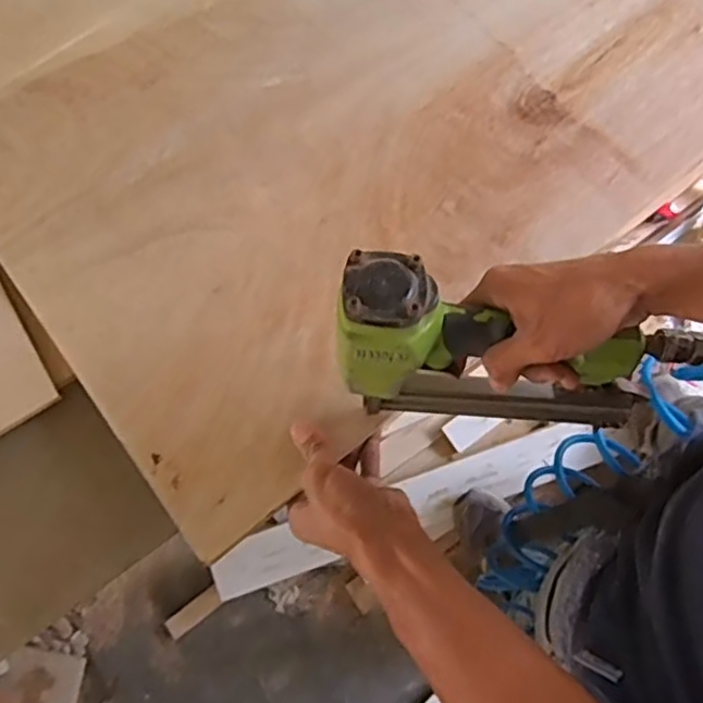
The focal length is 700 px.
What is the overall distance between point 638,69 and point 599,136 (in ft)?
0.27

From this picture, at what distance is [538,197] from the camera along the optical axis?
596 mm

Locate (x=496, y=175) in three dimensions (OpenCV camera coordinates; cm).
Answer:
(13.2, -16.0, 60.8)

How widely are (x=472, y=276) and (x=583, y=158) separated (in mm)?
152

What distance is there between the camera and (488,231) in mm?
595

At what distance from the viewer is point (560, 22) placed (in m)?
0.63

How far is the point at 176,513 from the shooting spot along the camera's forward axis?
560 millimetres

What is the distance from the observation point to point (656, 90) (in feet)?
1.99

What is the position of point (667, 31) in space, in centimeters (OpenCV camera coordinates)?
(30.3, -30.7, 62.3)

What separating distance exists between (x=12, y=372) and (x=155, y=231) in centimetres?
16.6

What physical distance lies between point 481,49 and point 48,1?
1.407 feet

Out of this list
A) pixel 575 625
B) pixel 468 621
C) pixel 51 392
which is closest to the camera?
pixel 468 621

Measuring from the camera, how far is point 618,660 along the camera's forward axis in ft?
1.44

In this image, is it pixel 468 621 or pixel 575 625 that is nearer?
pixel 468 621

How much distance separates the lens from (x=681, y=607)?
0.39 m

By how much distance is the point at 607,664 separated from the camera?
1.464ft

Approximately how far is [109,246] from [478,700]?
45.3 cm

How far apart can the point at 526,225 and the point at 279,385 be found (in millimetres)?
251

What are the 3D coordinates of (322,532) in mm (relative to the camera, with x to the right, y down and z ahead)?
(-18, 126, 513)

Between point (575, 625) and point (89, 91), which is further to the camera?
point (89, 91)

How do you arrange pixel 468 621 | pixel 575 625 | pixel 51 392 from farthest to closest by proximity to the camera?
1. pixel 51 392
2. pixel 575 625
3. pixel 468 621

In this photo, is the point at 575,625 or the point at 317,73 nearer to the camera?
the point at 575,625

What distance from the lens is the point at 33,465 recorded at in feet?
1.98
